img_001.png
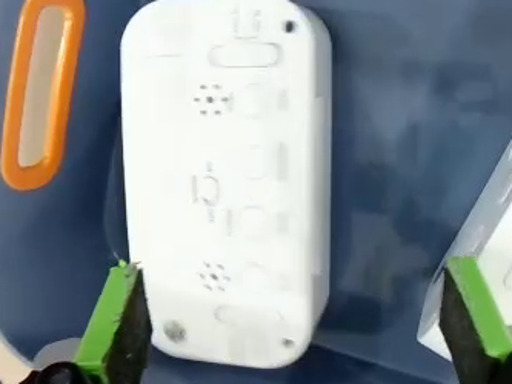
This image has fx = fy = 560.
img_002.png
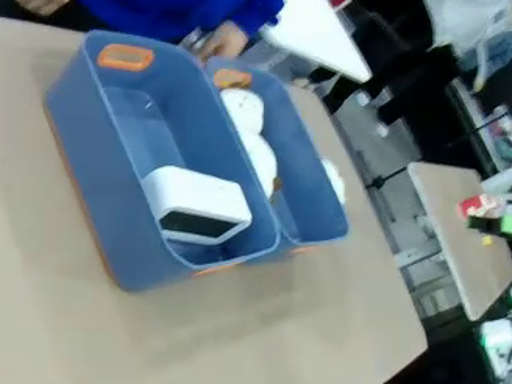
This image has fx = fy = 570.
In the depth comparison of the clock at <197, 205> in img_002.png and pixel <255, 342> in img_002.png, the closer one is the clock at <197, 205> in img_002.png.
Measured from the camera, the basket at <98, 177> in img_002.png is 0.552 m away.
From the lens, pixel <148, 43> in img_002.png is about 0.656 m away.
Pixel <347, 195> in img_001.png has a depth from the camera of 0.232 m.
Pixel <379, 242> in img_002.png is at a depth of 1.148 m.
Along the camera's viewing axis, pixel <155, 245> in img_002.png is 0.514 m out.
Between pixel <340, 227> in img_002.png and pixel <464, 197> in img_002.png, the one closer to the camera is pixel <340, 227> in img_002.png.
